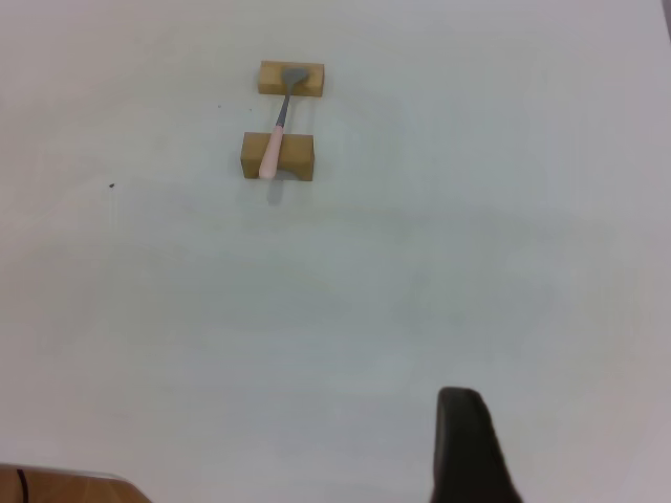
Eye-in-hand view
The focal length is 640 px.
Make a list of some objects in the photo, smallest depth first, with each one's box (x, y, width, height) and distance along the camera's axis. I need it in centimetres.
pink handled spatula: [259, 68, 49, 111]; 52.8 cm
brown wooden block: [241, 132, 74, 49]; 54.3 cm
brown wooden block: [258, 61, 67, 36]; 60.8 cm

